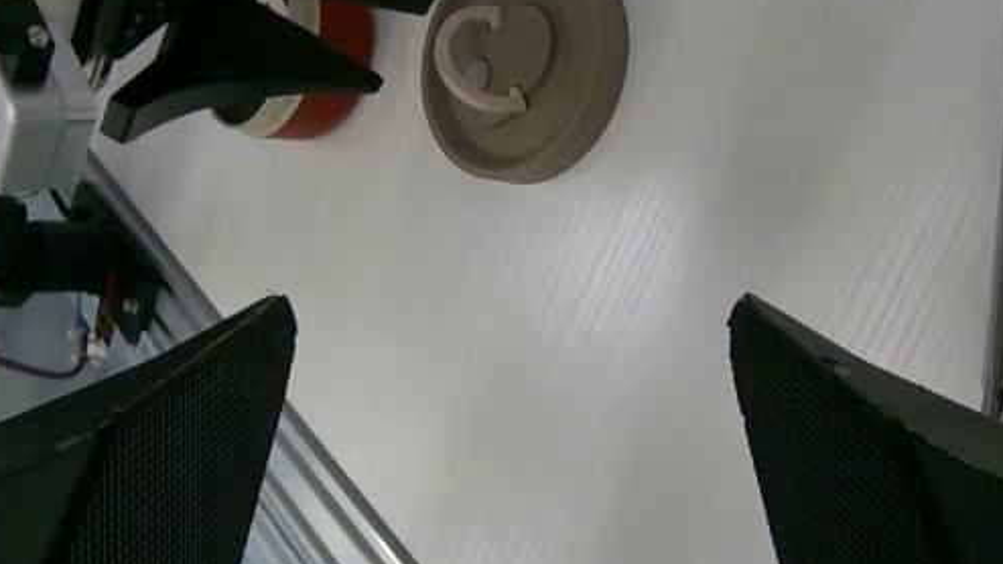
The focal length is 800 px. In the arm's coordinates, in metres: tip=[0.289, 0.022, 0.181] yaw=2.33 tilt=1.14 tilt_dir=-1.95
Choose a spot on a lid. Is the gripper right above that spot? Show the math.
Lid: at (528, 37)
Where the gripper would land: (834, 303)
Offset right in the image ~ -0.128 m
Offset up in the image ~ 0.118 m
Image right, in the arm's axes = (cos(yaw), sin(yaw)) = (cos(2.33), sin(2.33)) = (-0.688, 0.725)
Image up, in the arm's axes = (-sin(yaw), cos(yaw)) = (-0.725, -0.688)
Move = offset right * image right + offset up * image up = -0.128 * (-0.688, 0.725) + 0.118 * (-0.725, -0.688) = (0.003, -0.174) m
New position = tip + move = (0.289, 0.022) + (0.003, -0.174) = (0.292, -0.152) m
Distance to move = sqrt(0.003**2 + (-0.174)**2) = 0.174 m
Lined up (within 0.02 m)? 0.174 >= 0.02, so no
